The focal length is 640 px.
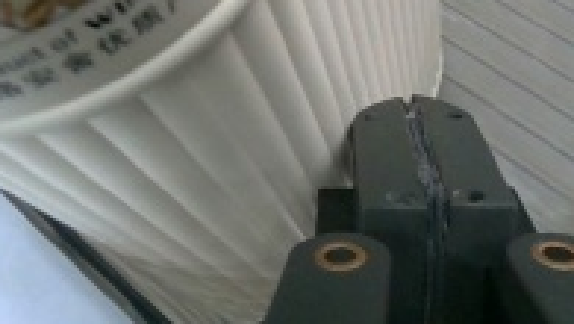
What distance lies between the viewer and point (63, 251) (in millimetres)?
180

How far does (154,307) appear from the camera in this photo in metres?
0.170

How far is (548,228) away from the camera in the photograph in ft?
0.516

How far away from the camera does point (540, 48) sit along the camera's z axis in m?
0.175

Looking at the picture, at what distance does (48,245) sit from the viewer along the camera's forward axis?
0.597 feet

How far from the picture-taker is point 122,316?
0.171m

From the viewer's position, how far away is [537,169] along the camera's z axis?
16.3 centimetres

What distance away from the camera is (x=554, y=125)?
6.56 inches

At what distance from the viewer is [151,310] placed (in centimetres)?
17.0
